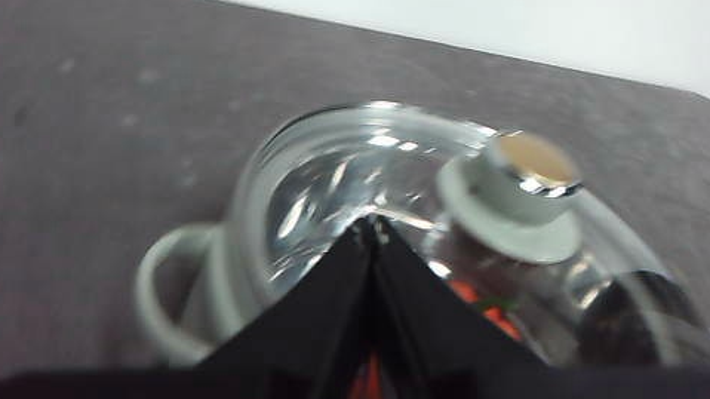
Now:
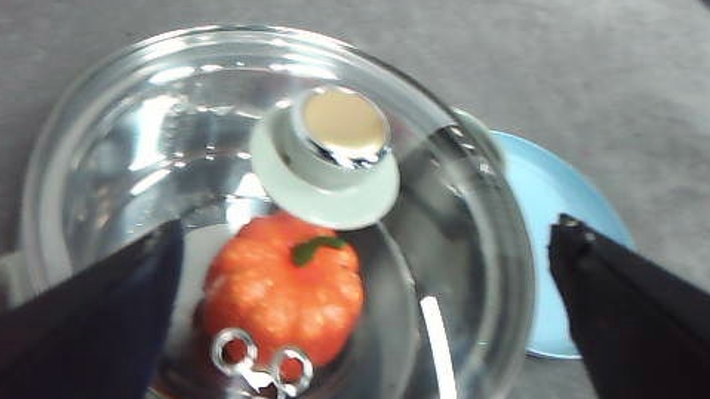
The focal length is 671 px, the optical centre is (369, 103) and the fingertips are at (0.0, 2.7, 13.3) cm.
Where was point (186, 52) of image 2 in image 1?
[388, 124]
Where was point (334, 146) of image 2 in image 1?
[525, 173]
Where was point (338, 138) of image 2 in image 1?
[529, 169]
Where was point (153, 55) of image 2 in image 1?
[360, 120]
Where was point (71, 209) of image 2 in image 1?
[270, 218]
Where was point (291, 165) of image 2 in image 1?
[479, 194]
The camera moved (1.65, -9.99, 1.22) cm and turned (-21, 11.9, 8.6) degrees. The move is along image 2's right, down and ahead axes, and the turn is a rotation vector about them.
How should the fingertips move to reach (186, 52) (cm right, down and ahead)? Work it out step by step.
Same point in image 1: (388, 124)
Lens distortion: small
With the camera's turn undone = (388, 124) rotated by (21, -11.9, -8.6) degrees = (227, -125)
Parallax in y = -125 − 52 = -177 px
Pixels from centre = -125 − 103 = -228 px
Depth = (focal length × move down − pixels from centre × move ahead) / parallax = (671 × (-9.99) − (-228) × 1.22) / (-177) = (-6703.29 − (-278.16)) / (-177) = -6425.13 / (-177) = 36.3 cm
Right of the camera = (x − centre x) × depth / focal length = (186 − 369) × 36.3 / 671 = -9.9 cm
Down from the camera = (y − centre y) × depth / focal length = (52 − 103) × 36.3 / 671 = -2.8 cm
From the fingertips = (right, down, depth) − fingertips = (-9.9, -2.8, 36.3) − (0.0, 2.7, 13.3) = (-9.9, -5.5, 23.0) cm
Between the fingers? no
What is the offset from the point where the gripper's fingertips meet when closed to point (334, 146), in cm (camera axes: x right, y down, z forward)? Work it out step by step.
Same point in image 1: (525, 173)
Lens distortion: small
With the camera's turn undone = (525, 173) rotated by (21, -11.9, -8.6) degrees = (375, -90)
Parallax in y = -90 − 146 = -236 px
Pixels from centre = -90 − 103 = -193 px
Depth = (focal length × move down − pixels from centre × move ahead) / parallax = (671 × (-9.99) − (-193) × 1.22) / (-236) = (-6703.29 − (-235.46)) / (-236) = -6467.83 / (-236) = 27.4 cm
Right of the camera = (x − centre x) × depth / focal length = (334 − 369) × 27.4 / 671 = -1.4 cm
Down from the camera = (y − centre y) × depth / focal length = (146 − 103) × 27.4 / 671 = 1.8 cm
From the fingertips = (right, down, depth) − fingertips = (-1.4, 1.8, 27.4) − (0.0, 2.7, 13.3) = (-1.4, -0.9, 14.1) cm
Between the fingers? no
